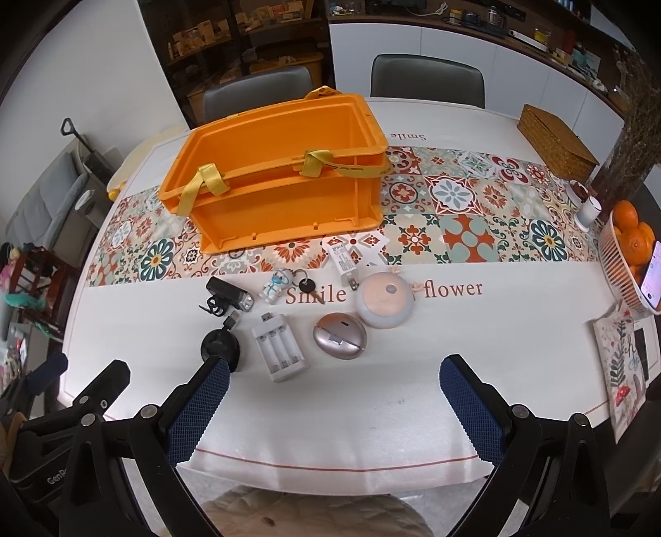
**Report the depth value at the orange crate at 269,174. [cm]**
Roughly 26.4 cm from the viewpoint.

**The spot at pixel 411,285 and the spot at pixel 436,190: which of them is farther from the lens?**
The spot at pixel 436,190 lies farther out.

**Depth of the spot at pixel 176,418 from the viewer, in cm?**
Its depth is about 6.6 cm.

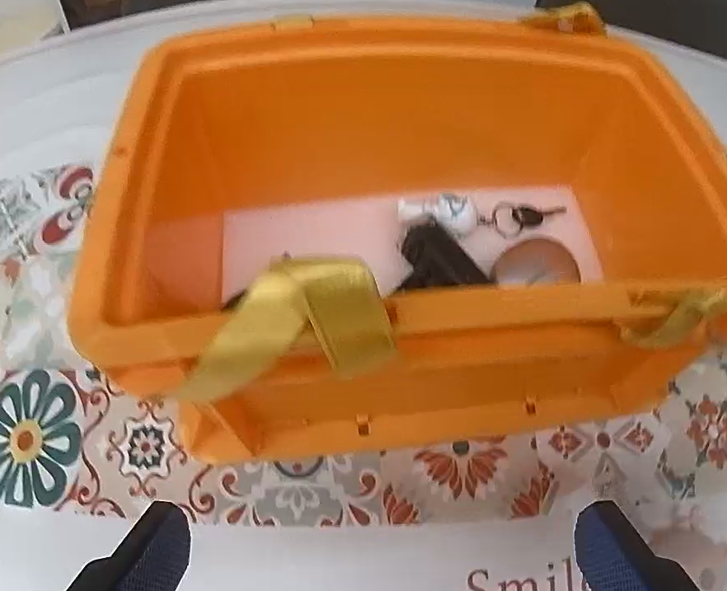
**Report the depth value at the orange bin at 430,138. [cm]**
Roughly 30.7 cm from the viewpoint.

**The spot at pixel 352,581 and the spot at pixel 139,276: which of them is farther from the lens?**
The spot at pixel 352,581 lies farther out.

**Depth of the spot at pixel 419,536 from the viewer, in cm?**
Its depth is about 24.7 cm.

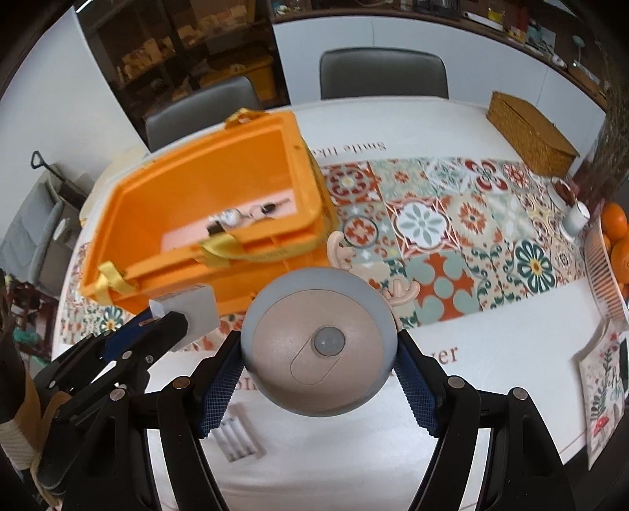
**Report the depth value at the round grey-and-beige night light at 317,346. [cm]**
Roughly 9.2 cm from the viewpoint.

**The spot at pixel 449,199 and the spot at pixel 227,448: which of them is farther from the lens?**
The spot at pixel 449,199 lies farther out.

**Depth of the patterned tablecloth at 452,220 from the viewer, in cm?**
Its depth is about 31.9 cm.

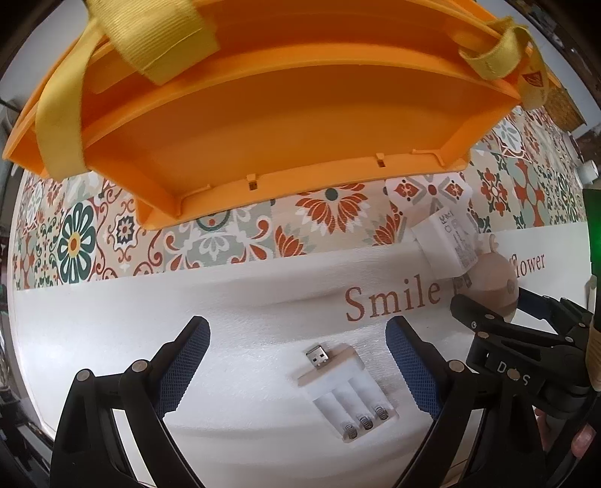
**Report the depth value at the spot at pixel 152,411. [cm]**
Roughly 4.6 cm from the viewpoint.

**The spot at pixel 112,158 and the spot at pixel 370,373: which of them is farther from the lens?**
The spot at pixel 370,373 lies farther out.

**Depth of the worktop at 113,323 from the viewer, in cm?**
Its depth is about 15.5 cm.

